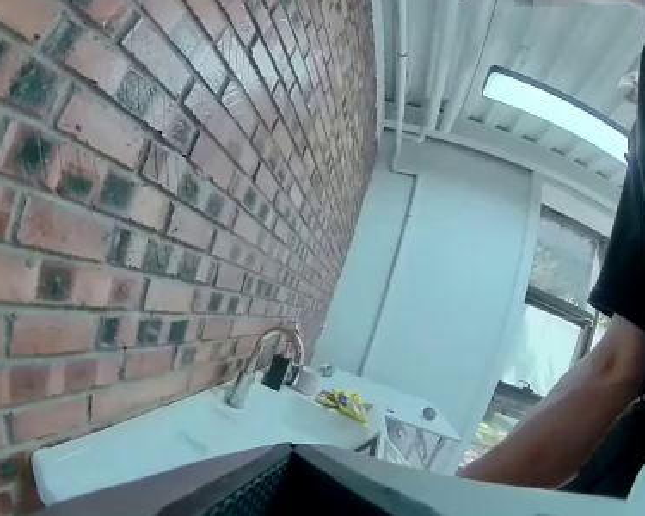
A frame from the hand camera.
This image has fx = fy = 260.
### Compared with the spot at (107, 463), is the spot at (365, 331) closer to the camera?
nope

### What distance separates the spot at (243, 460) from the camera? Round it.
About 8 centimetres from the camera.

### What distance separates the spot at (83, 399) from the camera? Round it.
Somewhere near 24 centimetres.

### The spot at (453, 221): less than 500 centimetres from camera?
yep

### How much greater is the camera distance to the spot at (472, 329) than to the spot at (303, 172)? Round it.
Approximately 95 centimetres.

